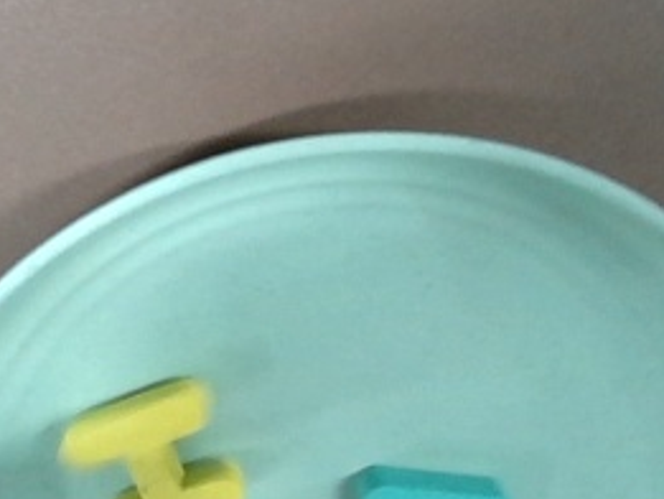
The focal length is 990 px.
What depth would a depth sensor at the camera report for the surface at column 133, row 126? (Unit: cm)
19.3 centimetres

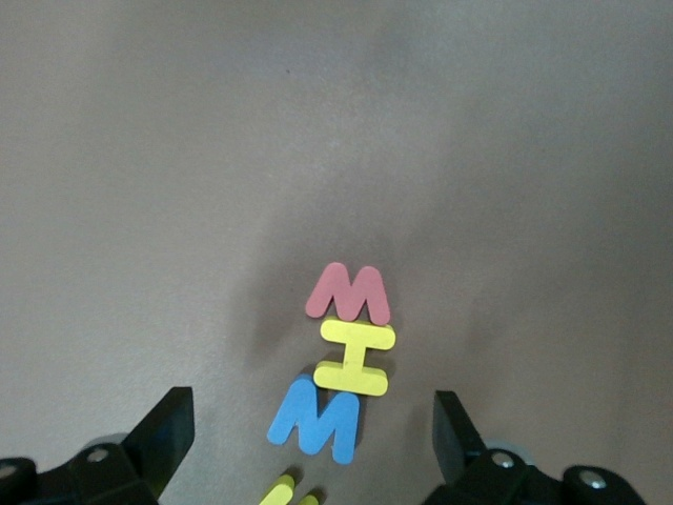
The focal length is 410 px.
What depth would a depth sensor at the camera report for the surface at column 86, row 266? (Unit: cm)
18.2 centimetres

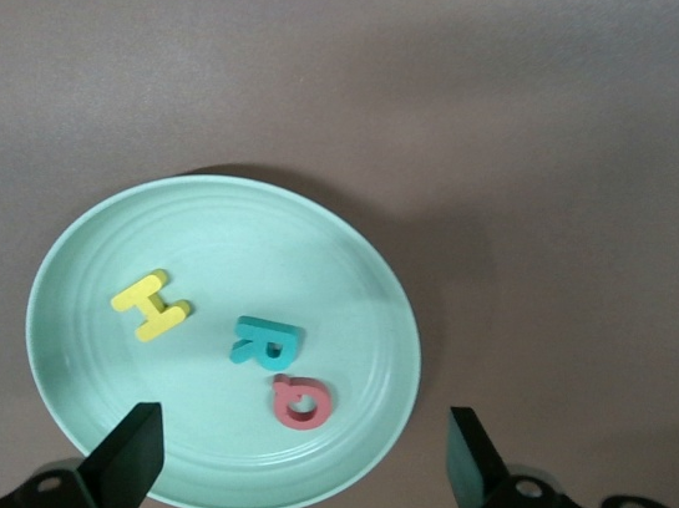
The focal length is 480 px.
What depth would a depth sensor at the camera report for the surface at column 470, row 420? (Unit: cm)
13.9 centimetres

